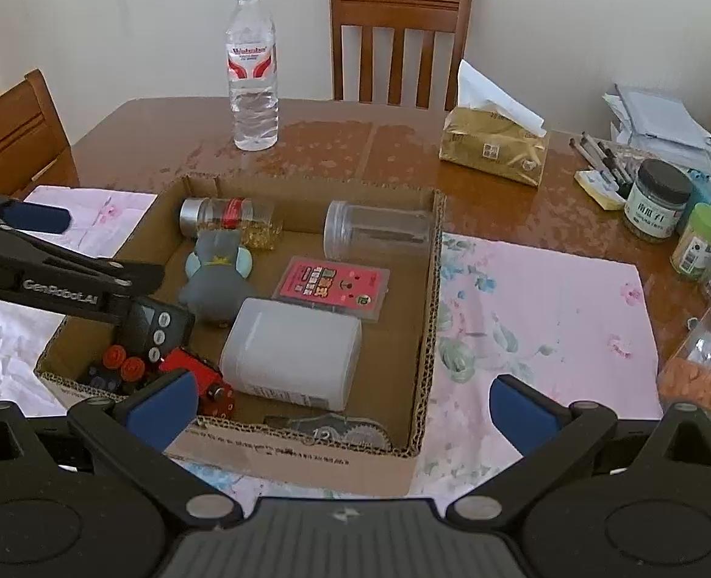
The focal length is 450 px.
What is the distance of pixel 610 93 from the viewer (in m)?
1.124

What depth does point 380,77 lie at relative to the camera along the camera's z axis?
1.190 meters

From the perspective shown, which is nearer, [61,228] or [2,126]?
[61,228]

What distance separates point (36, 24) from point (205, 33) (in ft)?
2.522

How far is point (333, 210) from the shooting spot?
37.6 cm

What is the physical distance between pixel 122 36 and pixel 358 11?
829mm

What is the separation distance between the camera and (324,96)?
4.295 feet

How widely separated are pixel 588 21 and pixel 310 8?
2.624ft

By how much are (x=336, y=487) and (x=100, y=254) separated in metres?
0.341

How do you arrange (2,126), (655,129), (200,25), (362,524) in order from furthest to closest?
(200,25), (655,129), (2,126), (362,524)

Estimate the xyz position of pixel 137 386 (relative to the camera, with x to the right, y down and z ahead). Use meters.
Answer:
(-0.151, 0.069, 0.285)

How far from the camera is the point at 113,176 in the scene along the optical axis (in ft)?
1.757

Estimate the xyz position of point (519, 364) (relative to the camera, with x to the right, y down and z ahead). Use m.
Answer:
(0.132, 0.061, 0.345)

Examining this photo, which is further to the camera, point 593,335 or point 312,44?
point 312,44

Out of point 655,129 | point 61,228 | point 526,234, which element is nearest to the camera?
point 61,228

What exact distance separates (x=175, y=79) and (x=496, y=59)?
103.4 cm

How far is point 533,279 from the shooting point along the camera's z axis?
1.343 feet

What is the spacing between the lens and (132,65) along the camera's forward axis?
129.7cm

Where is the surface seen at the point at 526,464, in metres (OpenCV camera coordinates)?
(0.029, 0.030, 0.069)

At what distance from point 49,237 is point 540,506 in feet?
1.797

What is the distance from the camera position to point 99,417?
7.9 cm

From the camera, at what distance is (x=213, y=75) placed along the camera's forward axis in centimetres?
130.3

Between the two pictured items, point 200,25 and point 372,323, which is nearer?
point 372,323
